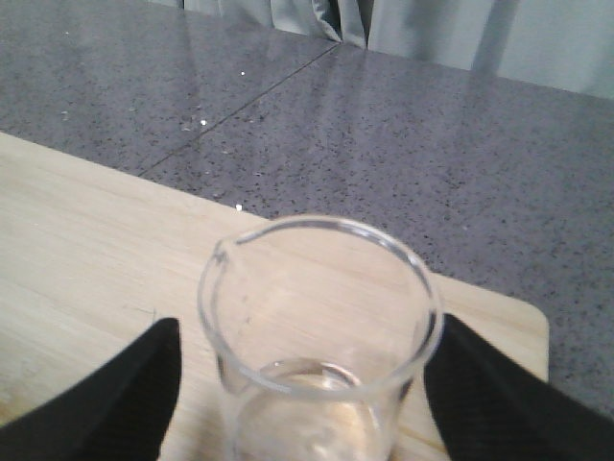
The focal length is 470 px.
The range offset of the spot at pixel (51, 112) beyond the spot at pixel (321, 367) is 0.17 m.
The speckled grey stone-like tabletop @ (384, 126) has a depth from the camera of 0.34 m.
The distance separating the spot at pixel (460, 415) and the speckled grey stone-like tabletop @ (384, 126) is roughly 0.27 m.
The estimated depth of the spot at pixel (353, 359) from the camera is 0.15 m.
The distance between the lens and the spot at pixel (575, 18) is 0.41 m.
